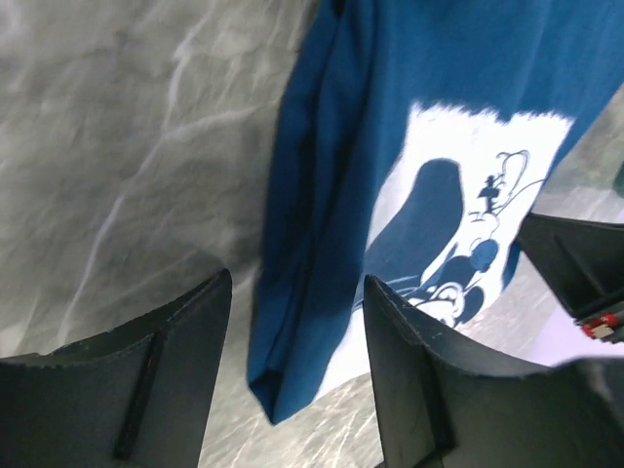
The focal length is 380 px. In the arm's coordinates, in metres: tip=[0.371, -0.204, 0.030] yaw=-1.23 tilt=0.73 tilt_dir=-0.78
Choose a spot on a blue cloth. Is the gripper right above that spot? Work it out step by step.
Blue cloth: pixel (455, 101)
Going straight down, the gripper lands at: (295, 281)
Offset right in the picture ≈ 0.063 m
Offset up in the picture ≈ 0.061 m
Picture right, in the arm's axes = (cos(yaw), sin(yaw)) = (cos(-1.23), sin(-1.23)) = (0.334, -0.942)
Picture up, in the arm's axes = (-sin(yaw), cos(yaw)) = (0.942, 0.334)
Move = offset right × picture right + offset up × picture up = 0.063 × (0.334, -0.942) + 0.061 × (0.942, 0.334) = (0.079, -0.039) m
Goal = tip + move = (0.371, -0.204) + (0.079, -0.039) = (0.450, -0.243) m
Length of the move = √(0.079² + (-0.039)²) = 0.088 m
Lined up (within 0.02 m)? 0.088 ≥ 0.02, so no
